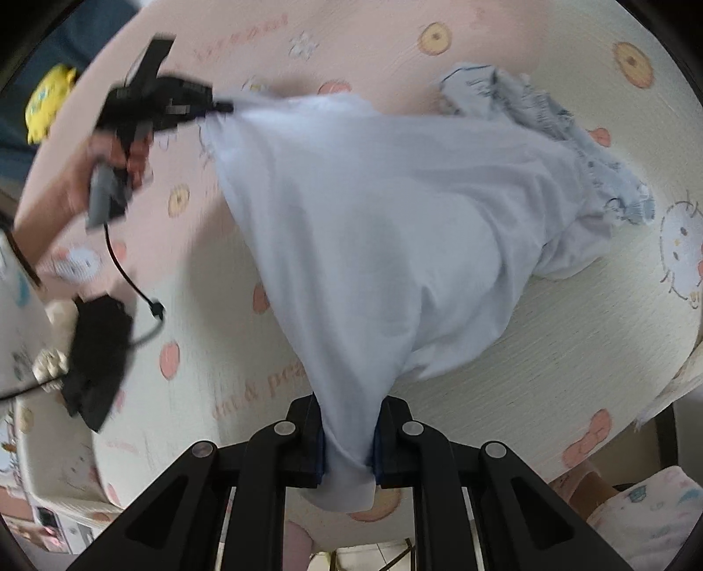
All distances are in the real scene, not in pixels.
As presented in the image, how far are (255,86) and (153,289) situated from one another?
0.394 m

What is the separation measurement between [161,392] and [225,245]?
0.229 metres

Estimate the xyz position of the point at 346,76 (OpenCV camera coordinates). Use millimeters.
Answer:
(-8, -388, 339)

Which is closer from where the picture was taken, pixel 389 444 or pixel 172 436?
pixel 389 444

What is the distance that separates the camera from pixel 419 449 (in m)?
0.066

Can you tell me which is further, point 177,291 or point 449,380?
point 177,291

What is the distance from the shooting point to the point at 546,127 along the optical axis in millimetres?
192

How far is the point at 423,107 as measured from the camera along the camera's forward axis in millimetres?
280

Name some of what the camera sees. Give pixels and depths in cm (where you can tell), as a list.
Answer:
- white garment (396,229)
- patterned mat (571,352): 16.0 cm

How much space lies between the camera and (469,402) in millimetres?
184

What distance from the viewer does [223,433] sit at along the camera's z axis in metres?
0.244

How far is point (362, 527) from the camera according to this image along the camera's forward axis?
0.563 ft

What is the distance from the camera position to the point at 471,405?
0.600 feet

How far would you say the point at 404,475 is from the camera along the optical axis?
0.062 metres

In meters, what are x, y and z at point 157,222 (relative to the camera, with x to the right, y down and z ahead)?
(-0.384, -0.161, 0.417)

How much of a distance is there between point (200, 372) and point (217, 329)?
5.9cm

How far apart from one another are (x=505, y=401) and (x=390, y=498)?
12.0cm
